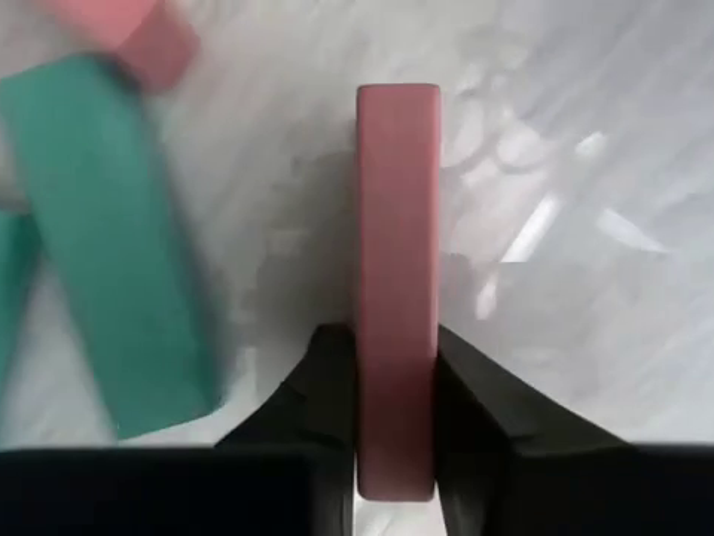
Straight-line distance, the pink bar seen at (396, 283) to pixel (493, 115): 51 mm.
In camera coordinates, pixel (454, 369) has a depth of 81 mm.
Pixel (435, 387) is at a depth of 85 mm.
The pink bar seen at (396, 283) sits 84 mm from the camera.
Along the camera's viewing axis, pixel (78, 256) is 93 mm out.
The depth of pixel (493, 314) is 115 mm.
